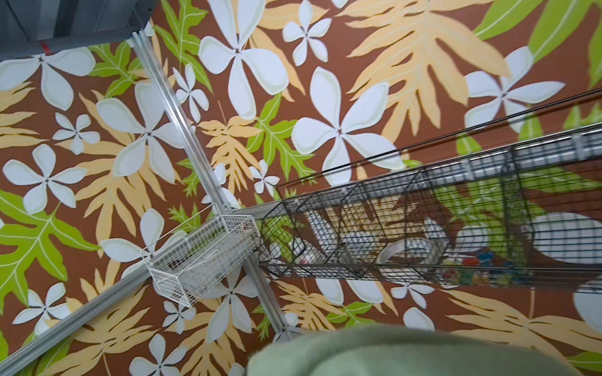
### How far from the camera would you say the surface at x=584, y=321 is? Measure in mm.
Roughly 504 millimetres.

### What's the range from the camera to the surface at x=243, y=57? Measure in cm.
Roughly 65.7 centimetres.

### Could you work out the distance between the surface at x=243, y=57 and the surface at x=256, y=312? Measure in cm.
Roughly 71.9 centimetres.

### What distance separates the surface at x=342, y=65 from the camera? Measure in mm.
Roughly 546 millimetres.

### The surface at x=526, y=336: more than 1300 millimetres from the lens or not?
Nope.

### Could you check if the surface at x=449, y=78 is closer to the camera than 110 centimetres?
Yep.

